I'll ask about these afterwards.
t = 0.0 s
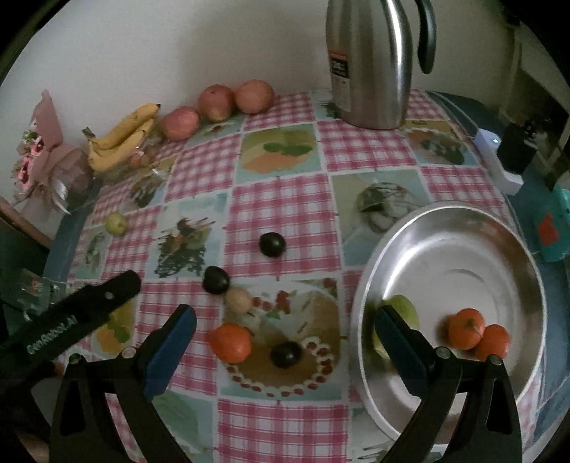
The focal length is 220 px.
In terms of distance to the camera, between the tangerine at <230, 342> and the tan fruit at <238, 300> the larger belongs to the tan fruit.
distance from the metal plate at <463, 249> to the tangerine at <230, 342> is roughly 9.6in
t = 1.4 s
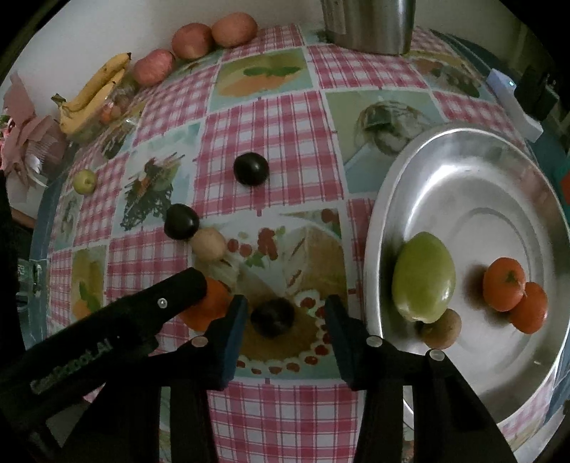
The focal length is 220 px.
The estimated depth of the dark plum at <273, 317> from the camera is 4.6in.
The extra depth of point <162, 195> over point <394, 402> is 5.4in.
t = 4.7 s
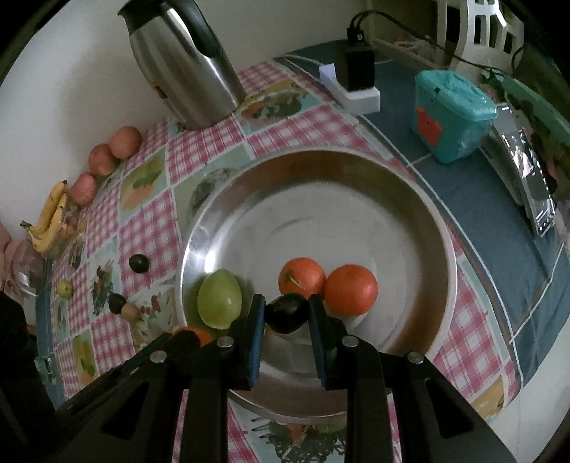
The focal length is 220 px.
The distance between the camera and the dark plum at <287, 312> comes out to 4.5in.
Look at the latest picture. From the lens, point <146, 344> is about 8.0in away.
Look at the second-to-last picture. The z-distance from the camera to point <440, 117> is 5.6in.
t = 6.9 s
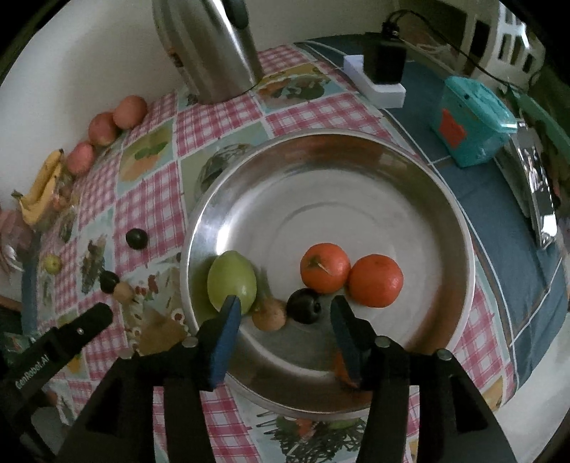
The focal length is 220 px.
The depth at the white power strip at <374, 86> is 7.8in.
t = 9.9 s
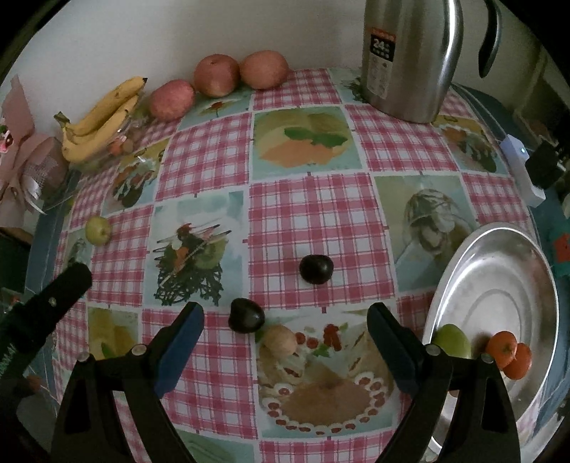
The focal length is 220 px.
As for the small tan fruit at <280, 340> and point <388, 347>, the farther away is the small tan fruit at <280, 340>.
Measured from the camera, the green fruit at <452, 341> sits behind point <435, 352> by 2.1in.
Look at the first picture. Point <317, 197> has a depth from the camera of 9.5in.
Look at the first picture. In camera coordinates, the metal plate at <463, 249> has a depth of 6.8in.
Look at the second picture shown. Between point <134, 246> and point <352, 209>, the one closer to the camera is point <352, 209>.
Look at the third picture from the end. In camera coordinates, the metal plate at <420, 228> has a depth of 6.0in.
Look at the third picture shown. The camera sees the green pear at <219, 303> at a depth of 6.4in.
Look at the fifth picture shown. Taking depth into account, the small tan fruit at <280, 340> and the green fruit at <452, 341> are 5.3in apart.
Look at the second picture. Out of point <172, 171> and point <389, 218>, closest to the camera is point <389, 218>.
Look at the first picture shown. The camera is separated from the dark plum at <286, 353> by 6.2in.
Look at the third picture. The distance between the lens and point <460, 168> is 7.0in.
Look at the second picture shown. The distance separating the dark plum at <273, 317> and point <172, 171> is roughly 6.6in.
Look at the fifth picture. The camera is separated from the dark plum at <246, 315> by 6.0in.
